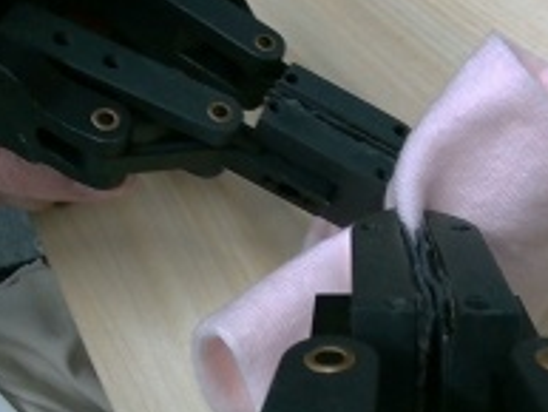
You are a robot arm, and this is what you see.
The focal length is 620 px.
the point at column 532, row 242 camera distance: 9.3 cm.
the point at column 183, row 80 z-depth: 13.1 cm.
range to the point at column 274, row 211: 18.2 cm.
